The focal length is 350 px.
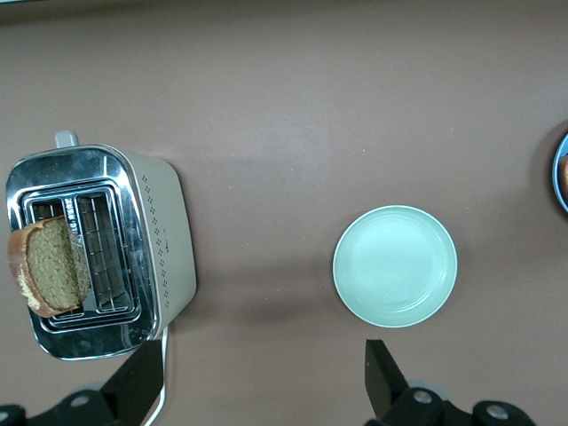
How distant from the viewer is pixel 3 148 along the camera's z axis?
1.853 ft

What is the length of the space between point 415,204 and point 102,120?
20.93 inches

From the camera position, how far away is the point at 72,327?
394 mm

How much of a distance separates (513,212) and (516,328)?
0.646 feet

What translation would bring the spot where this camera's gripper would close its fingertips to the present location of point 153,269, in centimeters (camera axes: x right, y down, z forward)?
(-14.6, 0.0, 23.7)

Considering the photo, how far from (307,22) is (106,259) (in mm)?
458

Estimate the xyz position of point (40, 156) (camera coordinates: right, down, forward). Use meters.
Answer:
(-0.274, -0.067, 0.379)

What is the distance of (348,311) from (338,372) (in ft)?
0.356

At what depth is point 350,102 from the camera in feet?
1.811

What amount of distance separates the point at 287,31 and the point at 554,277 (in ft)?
1.955

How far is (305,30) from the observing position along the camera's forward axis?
54.4 cm

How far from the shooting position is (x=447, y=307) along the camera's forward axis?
57.4 centimetres

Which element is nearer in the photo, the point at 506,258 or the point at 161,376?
the point at 161,376

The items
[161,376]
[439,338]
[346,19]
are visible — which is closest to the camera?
[161,376]

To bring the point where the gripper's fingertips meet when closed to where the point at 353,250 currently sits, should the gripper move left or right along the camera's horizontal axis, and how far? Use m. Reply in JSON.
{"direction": "right", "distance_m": 0.120}

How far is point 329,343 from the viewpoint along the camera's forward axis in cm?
58.1

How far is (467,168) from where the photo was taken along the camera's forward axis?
1.826 feet

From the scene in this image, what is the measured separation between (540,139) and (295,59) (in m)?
0.416

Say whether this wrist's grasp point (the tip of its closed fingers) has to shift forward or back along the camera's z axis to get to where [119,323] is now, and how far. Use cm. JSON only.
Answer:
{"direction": "forward", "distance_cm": 23.1}

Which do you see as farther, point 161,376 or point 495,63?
point 495,63

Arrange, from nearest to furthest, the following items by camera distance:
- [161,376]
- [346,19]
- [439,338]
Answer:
[161,376] → [346,19] → [439,338]

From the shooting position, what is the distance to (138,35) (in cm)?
54.9

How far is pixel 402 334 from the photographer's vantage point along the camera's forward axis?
0.578m

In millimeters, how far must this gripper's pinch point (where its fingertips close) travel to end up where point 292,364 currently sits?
462

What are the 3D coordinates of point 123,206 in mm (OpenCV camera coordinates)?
(-184, -12, 386)

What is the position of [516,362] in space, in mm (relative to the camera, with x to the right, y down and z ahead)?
(391, 248, 578)

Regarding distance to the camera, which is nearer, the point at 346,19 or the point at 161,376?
the point at 161,376
